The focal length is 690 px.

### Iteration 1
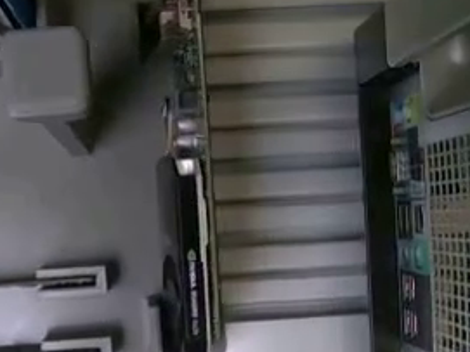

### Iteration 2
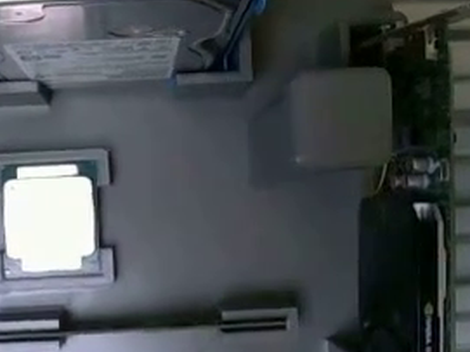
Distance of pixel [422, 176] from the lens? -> 281 mm
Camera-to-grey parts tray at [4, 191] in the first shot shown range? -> 346 mm
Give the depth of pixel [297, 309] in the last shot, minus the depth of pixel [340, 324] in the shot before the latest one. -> -61 mm
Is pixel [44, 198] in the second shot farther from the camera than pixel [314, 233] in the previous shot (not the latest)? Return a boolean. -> false
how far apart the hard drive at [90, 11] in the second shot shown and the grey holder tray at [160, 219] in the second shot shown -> 145 mm
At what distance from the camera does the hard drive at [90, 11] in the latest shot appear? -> 202 mm
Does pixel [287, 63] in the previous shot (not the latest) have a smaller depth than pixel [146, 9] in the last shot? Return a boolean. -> false
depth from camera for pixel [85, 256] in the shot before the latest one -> 349 mm
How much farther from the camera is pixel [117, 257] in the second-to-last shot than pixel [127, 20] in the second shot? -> 136 mm
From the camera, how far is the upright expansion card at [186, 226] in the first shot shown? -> 287 mm
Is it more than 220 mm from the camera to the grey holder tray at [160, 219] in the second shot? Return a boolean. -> true
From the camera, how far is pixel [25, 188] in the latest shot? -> 309 mm
